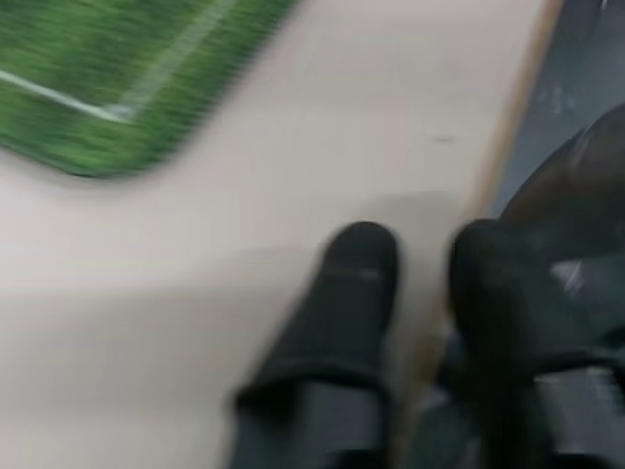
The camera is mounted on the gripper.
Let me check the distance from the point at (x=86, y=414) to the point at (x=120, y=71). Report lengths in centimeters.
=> Approximately 6.7 cm.
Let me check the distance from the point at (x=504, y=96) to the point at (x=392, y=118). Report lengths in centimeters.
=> Approximately 2.6 cm.
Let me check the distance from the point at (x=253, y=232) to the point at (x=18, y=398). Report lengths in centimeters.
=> Approximately 4.4 cm.
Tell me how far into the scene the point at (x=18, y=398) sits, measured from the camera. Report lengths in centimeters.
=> Maybe 10.0 cm.
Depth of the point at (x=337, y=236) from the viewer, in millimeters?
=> I'd say 104 mm.
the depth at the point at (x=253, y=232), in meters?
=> 0.113 m or so.
